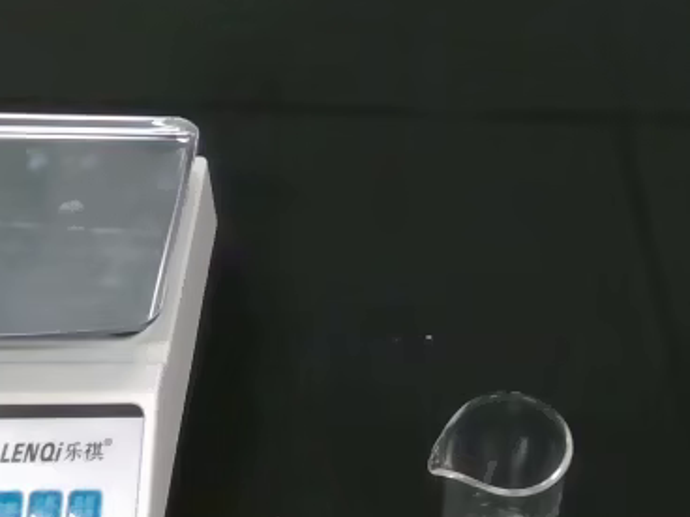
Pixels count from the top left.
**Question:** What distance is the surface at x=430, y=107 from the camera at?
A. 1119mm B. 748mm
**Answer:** B

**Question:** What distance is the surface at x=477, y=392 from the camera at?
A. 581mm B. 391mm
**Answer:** A

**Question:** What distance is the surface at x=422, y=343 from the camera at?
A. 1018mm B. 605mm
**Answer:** B

